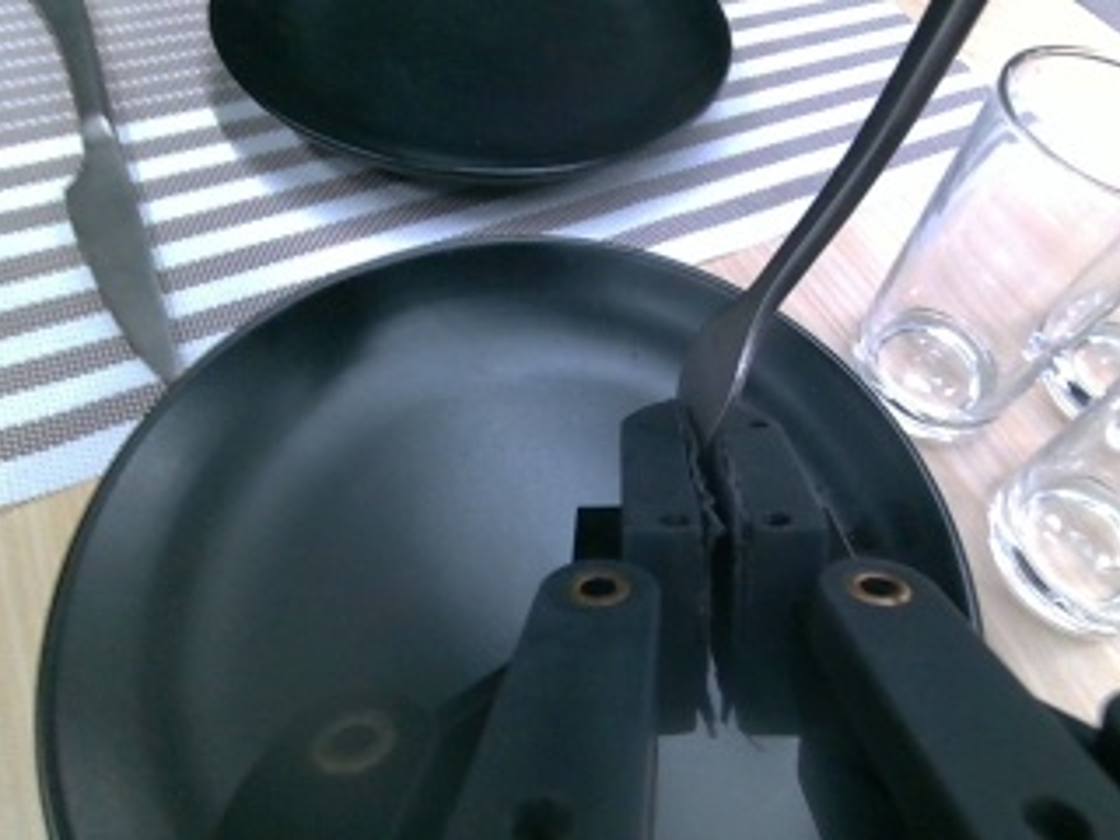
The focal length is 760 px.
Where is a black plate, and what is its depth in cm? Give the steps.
Location: (491, 92)
Opposite edges: (250, 91), (715, 91)
Size in the image = 715 − 250 = 465 px
True size ≈ 17.6 cm
Distance = focal length × true size ÷ size in the image = 760 × 17.6 ÷ 465 = 28.8 cm
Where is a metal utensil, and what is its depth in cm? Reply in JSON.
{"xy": [103, 197], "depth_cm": 26.4}
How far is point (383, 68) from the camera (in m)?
0.31
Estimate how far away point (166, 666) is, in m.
0.17
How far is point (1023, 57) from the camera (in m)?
0.20
